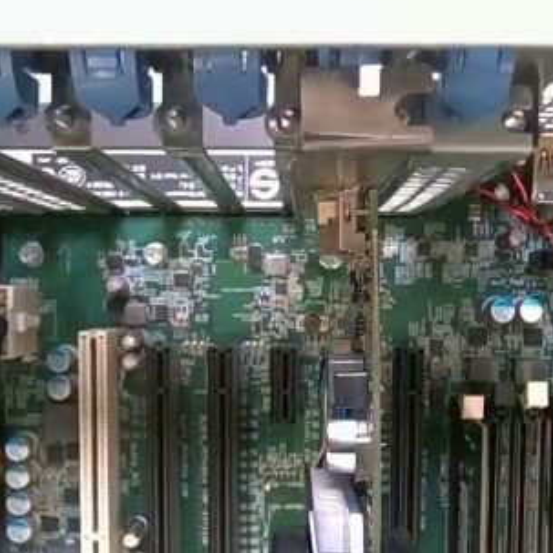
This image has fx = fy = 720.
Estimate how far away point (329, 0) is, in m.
0.087
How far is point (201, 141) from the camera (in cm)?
13.1
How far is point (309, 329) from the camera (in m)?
0.238
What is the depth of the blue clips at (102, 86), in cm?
12.0
